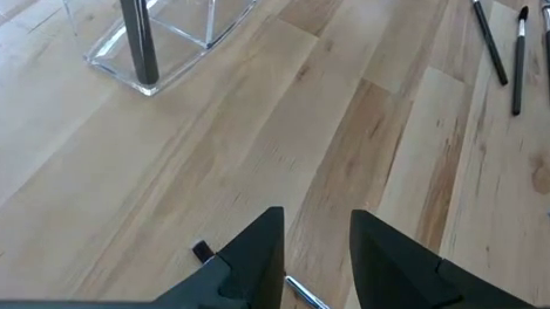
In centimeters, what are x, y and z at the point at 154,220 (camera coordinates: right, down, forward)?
(-6.3, 3.5, 20.2)

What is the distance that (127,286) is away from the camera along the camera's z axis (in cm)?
18.3

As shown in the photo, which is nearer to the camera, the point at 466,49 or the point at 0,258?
the point at 0,258

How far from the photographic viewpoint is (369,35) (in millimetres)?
315

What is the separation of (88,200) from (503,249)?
0.810 feet

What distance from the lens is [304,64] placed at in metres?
0.284

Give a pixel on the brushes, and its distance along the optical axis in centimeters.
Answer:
(518, 43), 34.9 centimeters

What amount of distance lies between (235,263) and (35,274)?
0.506 feet

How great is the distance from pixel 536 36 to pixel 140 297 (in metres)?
0.415

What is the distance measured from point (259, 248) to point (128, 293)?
13.2 cm

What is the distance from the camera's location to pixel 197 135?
0.235 m

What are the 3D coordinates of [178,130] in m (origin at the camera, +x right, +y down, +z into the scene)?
(-0.058, -0.015, 0.234)

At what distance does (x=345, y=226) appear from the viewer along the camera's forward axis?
22.1 cm

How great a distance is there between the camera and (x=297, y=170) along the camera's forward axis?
0.770ft

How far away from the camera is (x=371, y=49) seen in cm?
30.7

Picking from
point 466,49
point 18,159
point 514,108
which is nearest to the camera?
point 18,159

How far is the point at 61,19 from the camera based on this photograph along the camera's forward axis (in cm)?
26.2

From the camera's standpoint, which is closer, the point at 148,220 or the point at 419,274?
the point at 419,274

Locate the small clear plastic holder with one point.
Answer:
(165, 13)
